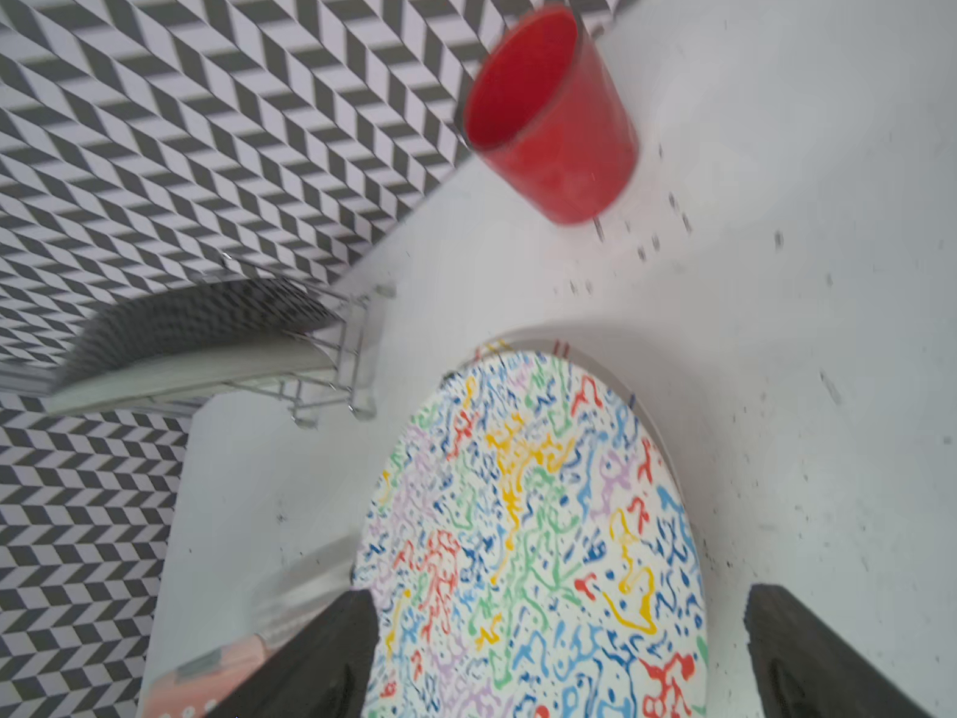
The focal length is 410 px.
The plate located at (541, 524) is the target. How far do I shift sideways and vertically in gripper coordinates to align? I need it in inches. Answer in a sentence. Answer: Move 0.3 in to the right and 3.0 in down.
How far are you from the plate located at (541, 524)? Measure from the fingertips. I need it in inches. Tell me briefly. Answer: Around 4.7 in, I'd say.
